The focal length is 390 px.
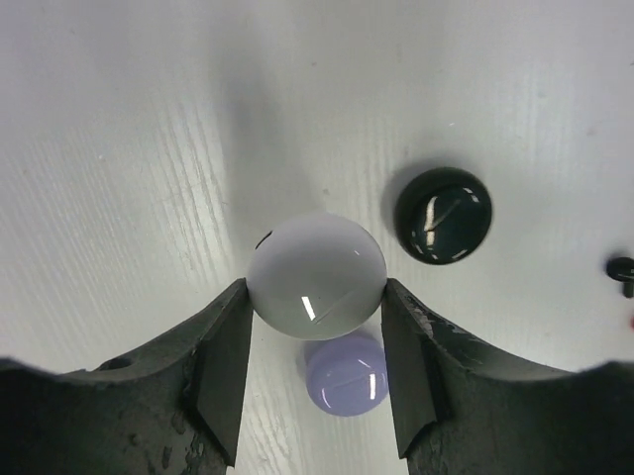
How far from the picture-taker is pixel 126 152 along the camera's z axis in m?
0.172

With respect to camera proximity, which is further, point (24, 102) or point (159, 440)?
point (24, 102)

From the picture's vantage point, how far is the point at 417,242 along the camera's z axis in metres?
0.186

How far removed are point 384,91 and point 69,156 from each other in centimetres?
14.5

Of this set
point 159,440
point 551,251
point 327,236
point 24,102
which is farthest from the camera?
point 551,251

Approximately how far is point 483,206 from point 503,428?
5.73 inches

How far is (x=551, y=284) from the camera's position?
8.96 inches

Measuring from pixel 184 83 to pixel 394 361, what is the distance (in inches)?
5.54

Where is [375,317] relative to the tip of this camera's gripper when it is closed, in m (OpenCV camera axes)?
(0.032, 0.027, 0.071)

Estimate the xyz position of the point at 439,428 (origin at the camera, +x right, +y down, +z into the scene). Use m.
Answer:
(0.024, 0.039, 0.078)

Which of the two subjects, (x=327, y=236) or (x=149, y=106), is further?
(x=149, y=106)

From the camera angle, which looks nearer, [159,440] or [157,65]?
[159,440]

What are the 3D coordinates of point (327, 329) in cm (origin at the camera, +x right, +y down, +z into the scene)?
(0.2, 3.3, 13.6)

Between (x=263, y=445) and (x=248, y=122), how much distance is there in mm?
197

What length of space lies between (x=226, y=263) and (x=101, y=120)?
0.281ft

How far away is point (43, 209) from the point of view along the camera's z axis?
17.6 centimetres

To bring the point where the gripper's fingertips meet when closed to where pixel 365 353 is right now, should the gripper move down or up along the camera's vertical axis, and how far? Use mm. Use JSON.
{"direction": "down", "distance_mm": 44}

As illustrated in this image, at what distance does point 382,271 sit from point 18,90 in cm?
16.6

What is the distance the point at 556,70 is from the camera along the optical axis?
0.603 feet

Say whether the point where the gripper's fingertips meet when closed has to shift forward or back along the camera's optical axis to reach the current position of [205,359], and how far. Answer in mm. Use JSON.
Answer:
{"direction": "back", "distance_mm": 64}

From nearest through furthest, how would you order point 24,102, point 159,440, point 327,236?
point 159,440 → point 327,236 → point 24,102

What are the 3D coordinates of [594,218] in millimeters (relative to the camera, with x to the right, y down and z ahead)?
(153, -10, 215)

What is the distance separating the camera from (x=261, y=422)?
23.7 cm

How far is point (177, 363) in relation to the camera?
0.074 meters

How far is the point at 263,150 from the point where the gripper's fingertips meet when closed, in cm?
7.1

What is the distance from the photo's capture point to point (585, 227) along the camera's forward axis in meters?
0.217

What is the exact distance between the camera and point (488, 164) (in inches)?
7.73
